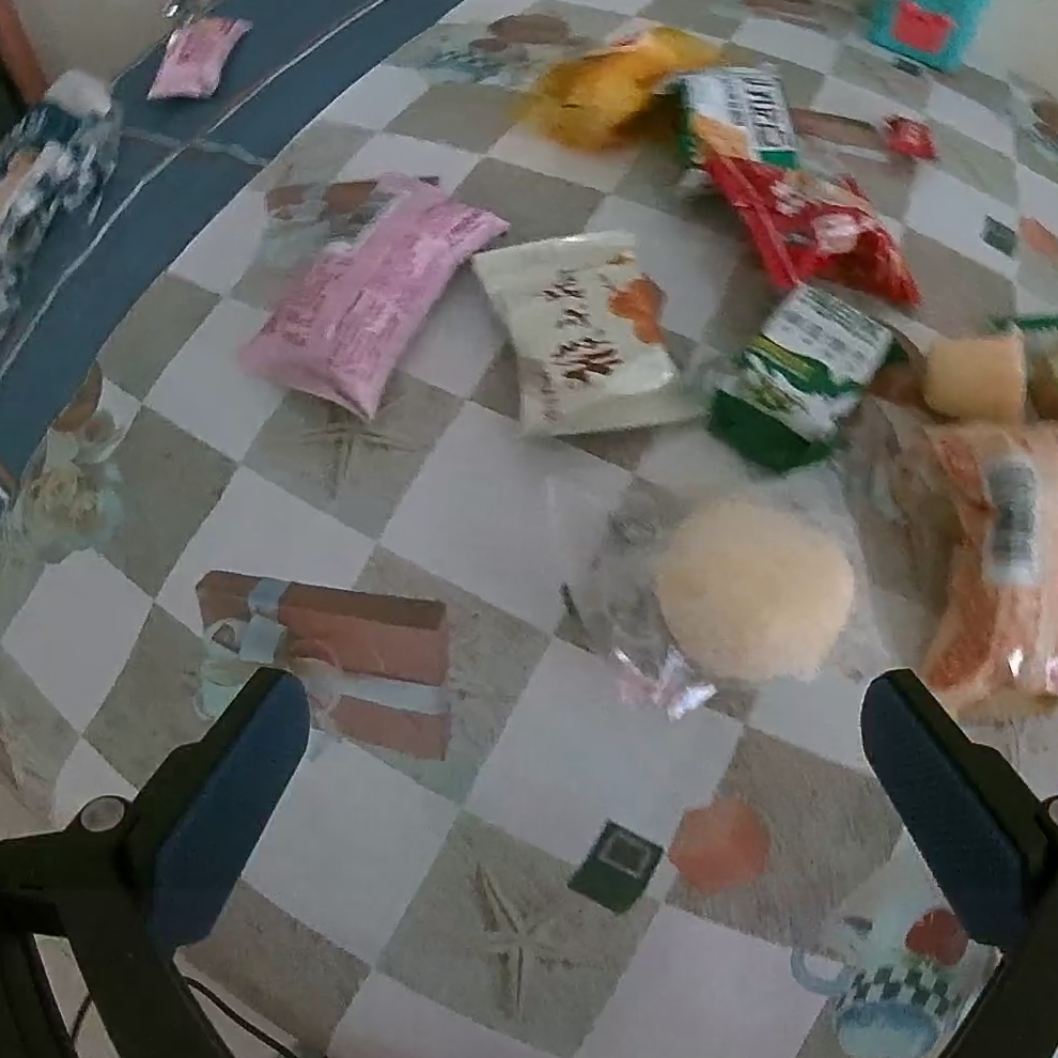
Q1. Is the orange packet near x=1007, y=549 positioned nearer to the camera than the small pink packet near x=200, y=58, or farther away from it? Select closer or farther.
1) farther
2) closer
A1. 2

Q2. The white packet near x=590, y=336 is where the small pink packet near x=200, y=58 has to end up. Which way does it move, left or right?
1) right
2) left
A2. 1

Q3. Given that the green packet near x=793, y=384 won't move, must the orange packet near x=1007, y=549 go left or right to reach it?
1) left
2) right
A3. 1

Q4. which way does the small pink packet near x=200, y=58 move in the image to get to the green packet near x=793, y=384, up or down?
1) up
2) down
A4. 2

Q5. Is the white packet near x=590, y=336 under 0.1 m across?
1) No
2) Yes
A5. 2

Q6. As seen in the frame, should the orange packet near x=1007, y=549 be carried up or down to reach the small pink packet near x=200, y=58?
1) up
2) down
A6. 1

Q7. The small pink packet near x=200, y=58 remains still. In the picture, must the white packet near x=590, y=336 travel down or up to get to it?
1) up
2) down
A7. 1

